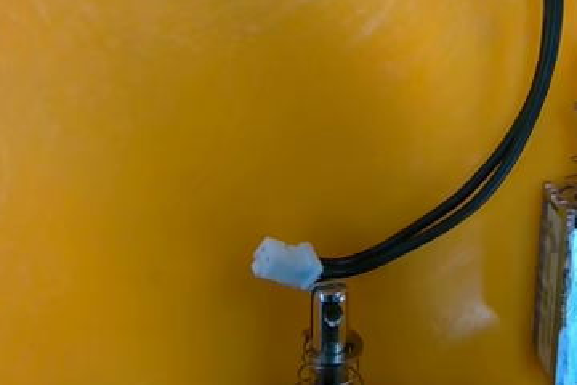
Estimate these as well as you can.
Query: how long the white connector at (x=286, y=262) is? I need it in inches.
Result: 0.4
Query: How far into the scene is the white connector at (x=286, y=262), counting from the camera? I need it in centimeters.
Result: 9.6
